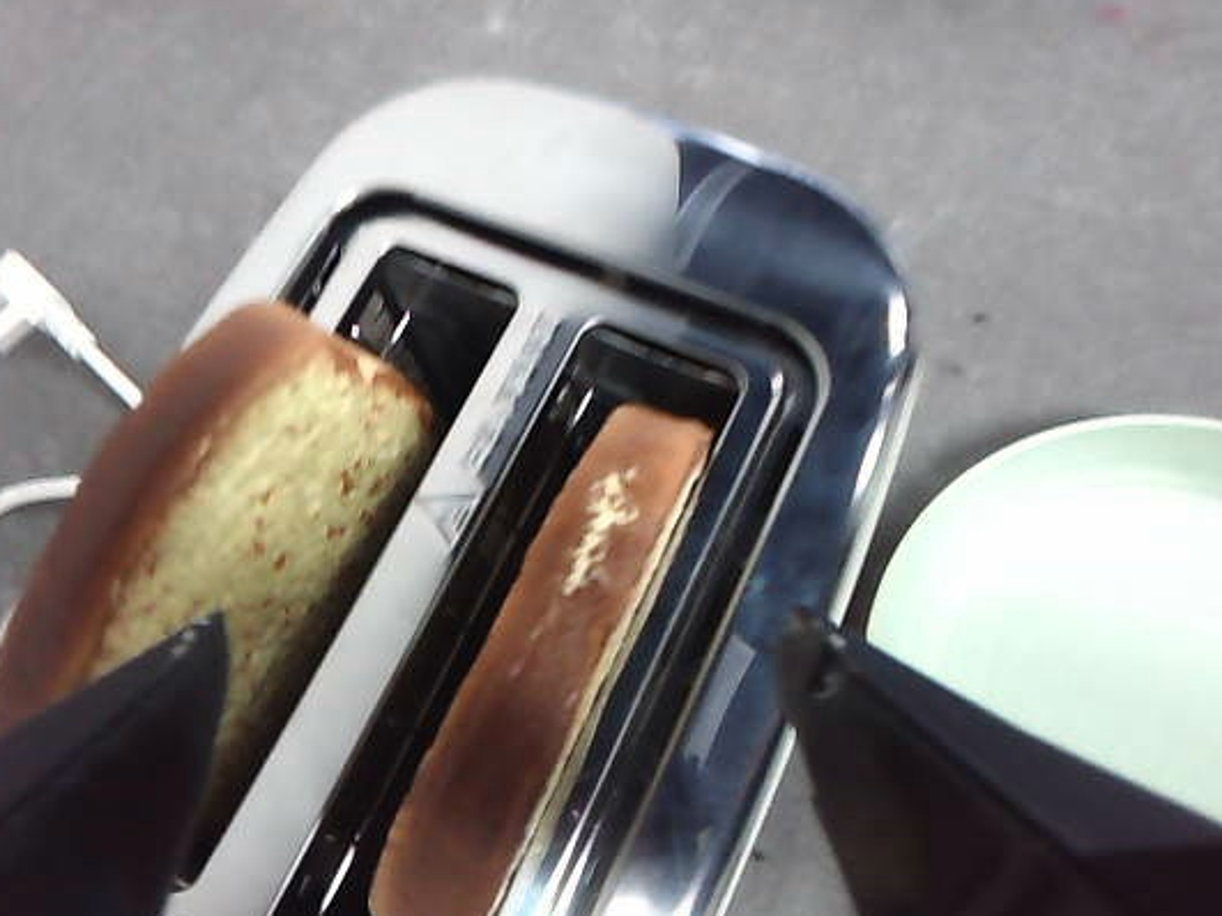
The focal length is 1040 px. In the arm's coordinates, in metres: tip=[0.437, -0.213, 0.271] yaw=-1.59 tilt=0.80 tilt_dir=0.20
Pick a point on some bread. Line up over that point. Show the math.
Bread: at (500, 753)
Spot straight below the gripper: (548, 688)
Gap right in the picture: about -0.007 m
Gap up in the picture: about -0.009 m
Picture right, in the arm's axes = (cos(yaw), sin(yaw)) = (cos(-1.59), sin(-1.59)) = (-0.019, -1.000)
Picture up, in the arm's axes = (-sin(yaw), cos(yaw)) = (1.000, -0.019)
Move = gap right * picture right + gap up * picture up = -0.007 * (-0.019, -1.000) + (-0.009) * (1.000, -0.019) = (-0.009, 0.007) m
Target = tip + move = (0.437, -0.213) + (-0.009, 0.007) = (0.428, -0.206) m
Distance to move = sqrt((-0.009)^2 + 0.007^2) = 0.011 m
Lined up before the move (within 0.02 m)? 0.011 < 0.02, so yes
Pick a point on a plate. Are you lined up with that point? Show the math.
Plate: at (1052, 588)
Spot straight below the gripper: (548, 688)
Gap right in the picture: about 0.136 m
Gap up in the picture: about 0.068 m
Picture right, in the arm's axes = (cos(yaw), sin(yaw)) = (cos(-1.59), sin(-1.59)) = (-0.019, -1.000)
Picture up, in the arm's axes = (-sin(yaw), cos(yaw)) = (1.000, -0.019)
Move = gap right * picture right + gap up * picture up = 0.136 * (-0.019, -1.000) + 0.068 * (1.000, -0.019) = (0.065, -0.137) m
Target = tip + move = (0.437, -0.213) + (0.065, -0.137) = (0.502, -0.350) m
Distance to move = sqrt(0.065^2 + (-0.137)^2) = 0.152 m
Lined up (within 0.02 m)? 0.152 >= 0.02, so no
